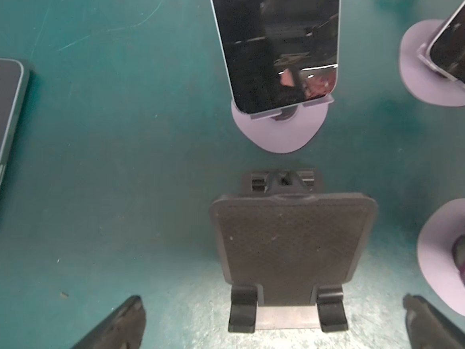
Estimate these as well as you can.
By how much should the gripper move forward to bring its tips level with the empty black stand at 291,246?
1.3 inches
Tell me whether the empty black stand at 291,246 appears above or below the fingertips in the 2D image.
above
